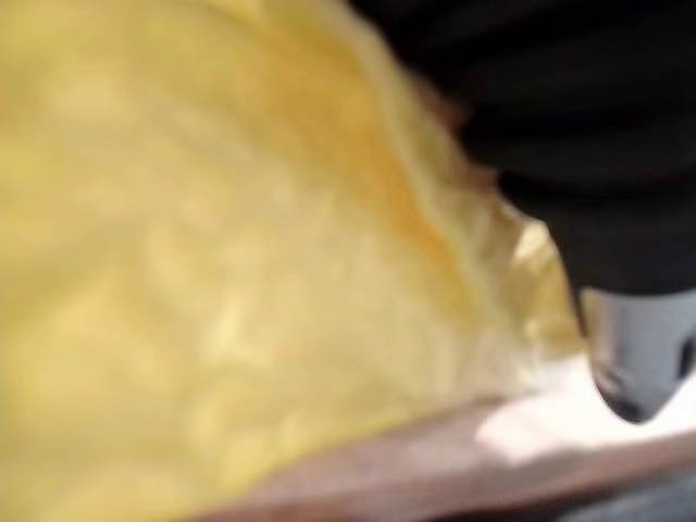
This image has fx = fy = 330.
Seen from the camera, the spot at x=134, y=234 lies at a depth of 4.2 inches.
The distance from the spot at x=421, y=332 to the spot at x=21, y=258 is 5.0 inches.
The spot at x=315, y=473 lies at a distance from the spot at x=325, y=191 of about 3.5 inches.
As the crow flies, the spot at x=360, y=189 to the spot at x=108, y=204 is 3.1 inches.
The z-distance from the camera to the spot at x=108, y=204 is 4.1 inches.
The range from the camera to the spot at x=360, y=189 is 4.1 inches.
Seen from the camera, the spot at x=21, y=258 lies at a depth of 3.9 inches.
